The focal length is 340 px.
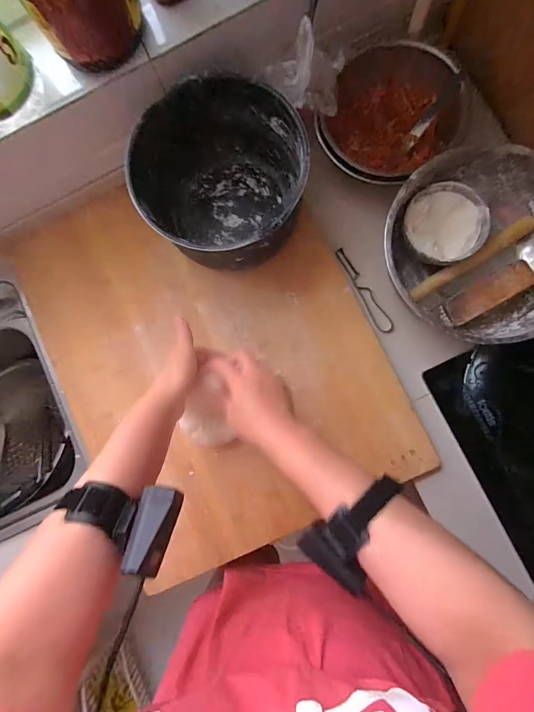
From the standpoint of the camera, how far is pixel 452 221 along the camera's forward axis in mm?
529

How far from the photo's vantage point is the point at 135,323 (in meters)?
0.58

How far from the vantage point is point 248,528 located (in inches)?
20.73

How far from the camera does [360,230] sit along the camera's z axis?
55.5 cm

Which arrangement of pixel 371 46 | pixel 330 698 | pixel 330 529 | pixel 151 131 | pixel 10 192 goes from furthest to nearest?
pixel 10 192, pixel 371 46, pixel 151 131, pixel 330 529, pixel 330 698

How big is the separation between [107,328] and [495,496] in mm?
676

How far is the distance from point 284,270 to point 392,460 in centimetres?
33.9

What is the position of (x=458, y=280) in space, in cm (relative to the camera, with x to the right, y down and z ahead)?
(29.9, -11.7, 53.2)

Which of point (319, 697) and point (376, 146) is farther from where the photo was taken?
point (376, 146)

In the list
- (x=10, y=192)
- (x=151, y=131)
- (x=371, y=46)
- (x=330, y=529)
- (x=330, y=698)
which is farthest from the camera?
(x=10, y=192)

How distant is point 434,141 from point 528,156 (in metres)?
0.14

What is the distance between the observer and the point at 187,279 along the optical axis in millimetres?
559

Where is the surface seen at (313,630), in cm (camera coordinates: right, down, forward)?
(4.9, 29.2, 36.2)

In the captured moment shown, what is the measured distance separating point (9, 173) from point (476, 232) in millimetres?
795

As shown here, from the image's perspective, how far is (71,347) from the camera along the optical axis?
1.901 feet

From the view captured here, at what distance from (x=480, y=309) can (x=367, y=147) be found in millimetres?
325

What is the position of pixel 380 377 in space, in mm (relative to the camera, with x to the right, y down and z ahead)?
(177, 33, 529)

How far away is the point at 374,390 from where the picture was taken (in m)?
0.53

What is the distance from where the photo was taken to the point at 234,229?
56.6cm

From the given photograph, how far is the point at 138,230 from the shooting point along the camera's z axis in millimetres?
581

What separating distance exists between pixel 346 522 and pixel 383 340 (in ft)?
1.08

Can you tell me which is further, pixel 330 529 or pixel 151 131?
pixel 151 131

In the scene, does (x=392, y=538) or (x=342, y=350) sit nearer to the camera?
(x=392, y=538)
